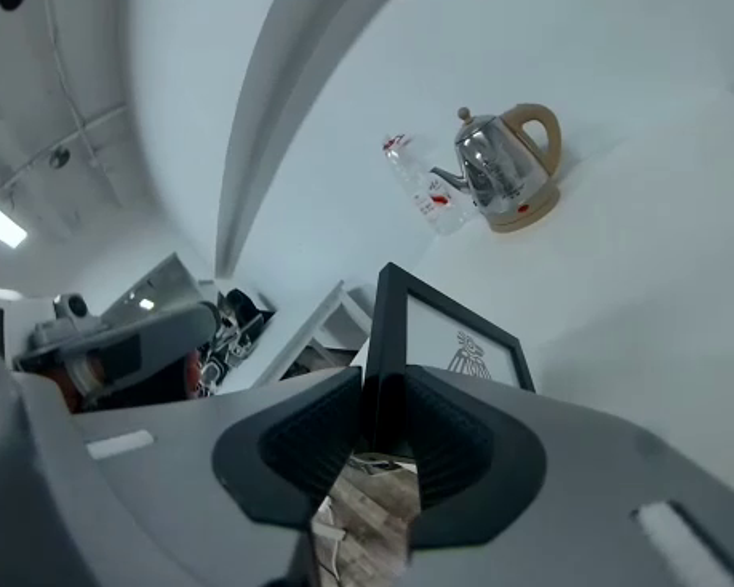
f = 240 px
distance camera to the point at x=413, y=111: 48.3 centimetres
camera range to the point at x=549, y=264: 27.2 centimetres
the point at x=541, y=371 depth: 19.5 centimetres
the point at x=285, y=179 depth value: 98.0 centimetres
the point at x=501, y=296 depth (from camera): 30.7 centimetres
